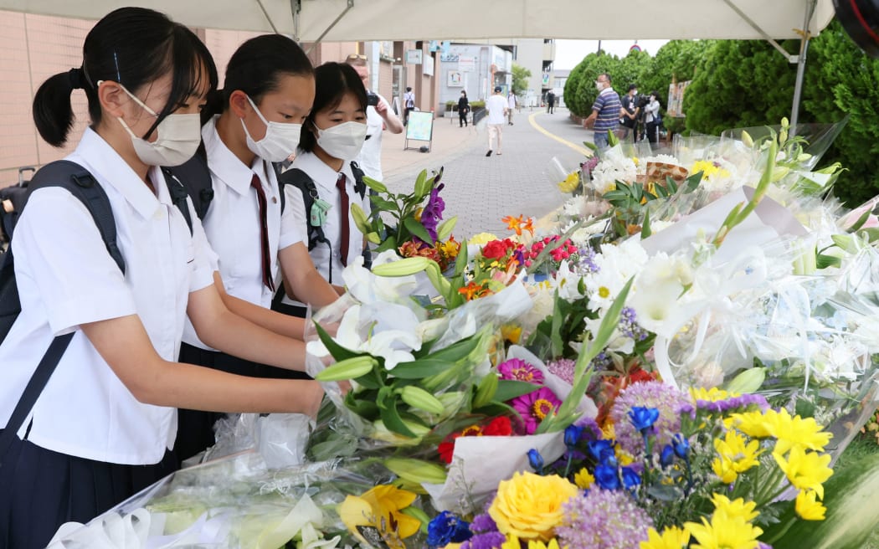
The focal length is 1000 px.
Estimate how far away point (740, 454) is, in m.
0.967
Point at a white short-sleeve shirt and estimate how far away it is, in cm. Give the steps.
Position in the image: (239, 224)
Opposite edges: (209, 347), (218, 115)
Apparent size = √((218 - 209)² + (347 - 115)²) = 232 px
Physical size ≈ 39.9 cm
Distance from the camera = focal length × physical size / apparent size = 1000 × 39.9 / 232 = 172.0 cm
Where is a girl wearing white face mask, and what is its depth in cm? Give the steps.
Position in the image: (253, 207)
Opposite edges: (204, 448), (270, 34)
Apparent size = √((270 - 204)² + (448 - 34)²) = 419 px
Physical size ≈ 73.0 cm
Distance from the camera = focal length × physical size / apparent size = 1000 × 73.0 / 419 = 174.2 cm
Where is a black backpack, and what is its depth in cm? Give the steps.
Position in the image: (312, 196)
Opposite edges: (298, 167), (331, 282)
Apparent size = √((331 - 298)² + (282 - 167)²) = 120 px
Physical size ≈ 24.0 cm
Distance from the camera = focal length × physical size / apparent size = 1000 × 24.0 / 120 = 200.0 cm
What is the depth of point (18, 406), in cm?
128.9
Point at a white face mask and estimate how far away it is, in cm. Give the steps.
Position in the image: (166, 137)
Opposite edges: (98, 84), (197, 147)
Apparent size = √((197 - 98)² + (147 - 84)²) = 117 px
Physical size ≈ 16.4 cm
Distance from the camera = focal length × physical size / apparent size = 1000 × 16.4 / 117 = 140.2 cm
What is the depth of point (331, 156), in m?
2.091
